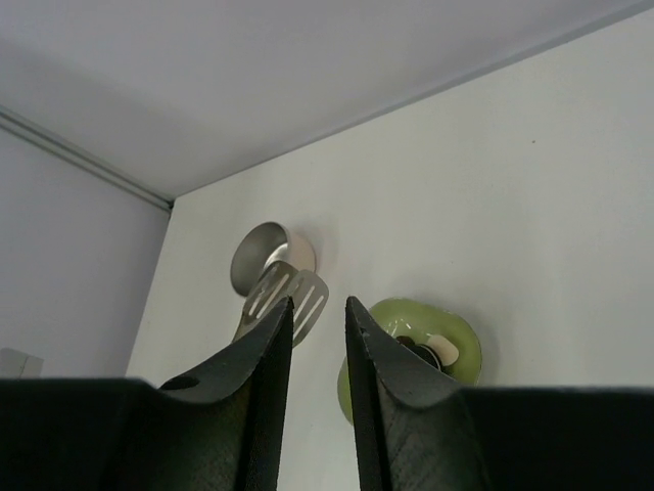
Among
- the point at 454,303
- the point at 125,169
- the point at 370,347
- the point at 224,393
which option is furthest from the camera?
the point at 125,169

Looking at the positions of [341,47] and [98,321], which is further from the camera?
[98,321]

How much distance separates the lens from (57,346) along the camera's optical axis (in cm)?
74.6

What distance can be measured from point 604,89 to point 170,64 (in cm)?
56.4

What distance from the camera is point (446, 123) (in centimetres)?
53.3

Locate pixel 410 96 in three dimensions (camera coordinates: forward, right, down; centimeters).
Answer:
(59.8, 12.5, -22.8)

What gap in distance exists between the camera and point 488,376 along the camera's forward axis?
0.381 m

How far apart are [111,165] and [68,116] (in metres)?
0.147

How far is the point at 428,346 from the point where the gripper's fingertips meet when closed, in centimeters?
28.5

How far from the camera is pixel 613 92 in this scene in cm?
41.4

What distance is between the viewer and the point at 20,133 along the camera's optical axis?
740 mm

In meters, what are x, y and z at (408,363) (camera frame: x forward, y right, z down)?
(0.088, 0.018, 0.025)

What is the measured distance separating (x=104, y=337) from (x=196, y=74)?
55.7cm

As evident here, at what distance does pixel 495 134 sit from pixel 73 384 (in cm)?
52.2

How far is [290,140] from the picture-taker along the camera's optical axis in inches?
28.44

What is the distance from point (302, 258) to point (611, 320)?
13.63 inches

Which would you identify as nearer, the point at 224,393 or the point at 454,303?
the point at 224,393

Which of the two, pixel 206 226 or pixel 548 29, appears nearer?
pixel 548 29

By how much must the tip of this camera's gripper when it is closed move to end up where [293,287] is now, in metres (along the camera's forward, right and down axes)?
(0.165, -0.022, 0.010)

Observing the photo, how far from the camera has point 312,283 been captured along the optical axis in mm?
319

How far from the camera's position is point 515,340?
1.246 ft

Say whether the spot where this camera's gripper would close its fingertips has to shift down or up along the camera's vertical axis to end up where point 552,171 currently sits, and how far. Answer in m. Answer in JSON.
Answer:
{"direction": "up", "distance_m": 0.102}

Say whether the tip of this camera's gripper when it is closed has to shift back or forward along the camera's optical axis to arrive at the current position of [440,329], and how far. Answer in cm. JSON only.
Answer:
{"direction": "forward", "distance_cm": 26.1}

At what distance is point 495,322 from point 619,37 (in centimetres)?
34.3

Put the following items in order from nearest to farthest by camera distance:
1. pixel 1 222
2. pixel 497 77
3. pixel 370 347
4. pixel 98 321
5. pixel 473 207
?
1. pixel 370 347
2. pixel 473 207
3. pixel 497 77
4. pixel 1 222
5. pixel 98 321

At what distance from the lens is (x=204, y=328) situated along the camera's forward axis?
26.62 inches

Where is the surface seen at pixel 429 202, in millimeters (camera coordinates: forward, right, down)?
(500, 128, -58)
